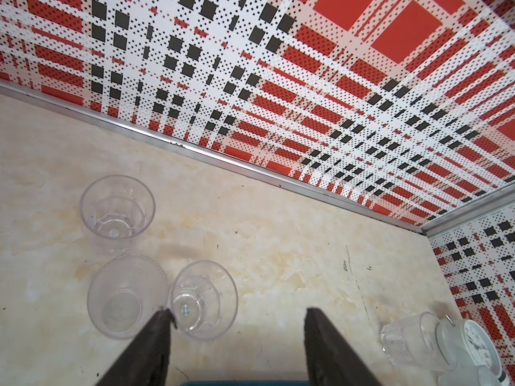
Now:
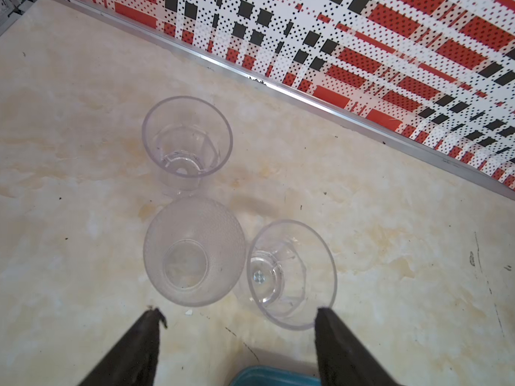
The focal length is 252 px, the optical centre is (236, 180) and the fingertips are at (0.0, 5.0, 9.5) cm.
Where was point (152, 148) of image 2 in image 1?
[87, 217]
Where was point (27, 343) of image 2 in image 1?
out of view
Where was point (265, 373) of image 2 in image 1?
out of view
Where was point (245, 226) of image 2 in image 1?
[171, 270]
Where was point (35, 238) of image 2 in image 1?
out of view
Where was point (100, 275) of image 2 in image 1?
[41, 336]
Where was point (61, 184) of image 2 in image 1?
out of view
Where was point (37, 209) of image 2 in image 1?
out of view
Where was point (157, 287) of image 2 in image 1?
[103, 334]
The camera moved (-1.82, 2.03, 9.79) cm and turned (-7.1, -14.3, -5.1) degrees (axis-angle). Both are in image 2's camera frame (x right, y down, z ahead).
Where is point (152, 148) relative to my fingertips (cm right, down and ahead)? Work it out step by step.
Same point in image 1: (87, 217)
Lens distortion: small, but non-square pixels can throw off triangulation
Depth ≈ 24.0 cm
Right of the camera ≈ -8.1 cm
Down from the camera ≈ -2.9 cm
From the fingertips = (right, down, depth) - fingertips = (-8.1, -2.9, 24.0) - (0.0, 5.0, 9.5) = (-8.1, -7.9, 14.5) cm
Between the fingers? no
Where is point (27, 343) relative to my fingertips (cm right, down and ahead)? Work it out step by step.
Same point in image 1: out of view, so can't triangulate
Depth ≈ 21.7 cm
Right of the camera ≈ -18.1 cm
Down from the camera ≈ 13.2 cm
From the fingertips = (right, down, depth) - fingertips = (-18.1, 13.2, 21.7) - (0.0, 5.0, 9.5) = (-18.1, 8.2, 12.2) cm
Between the fingers? no
